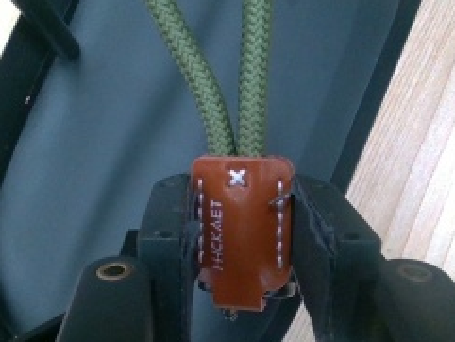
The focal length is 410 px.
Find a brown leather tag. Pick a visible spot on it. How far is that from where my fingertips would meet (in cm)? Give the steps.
Where the fingertips would meet: at (233, 197), depth ~ 10.8 cm
Brown leather tag: at (238, 184), depth ~ 10.0 cm
Forward = object depth - fingertip depth = 10.0 - 10.8 = -0.8 cm
Right of the fingertips ~ 0.1 cm
Down from the fingertips ~ -0.3 cm
Total distance = sqrt(forward**2 + right**2 + down**2) = sqrt((-0.8)**2 + 0.1**2 + (-0.3)**2) = 0.9 cm
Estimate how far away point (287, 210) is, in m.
0.102
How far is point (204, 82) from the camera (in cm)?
10.1
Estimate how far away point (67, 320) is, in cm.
6.4
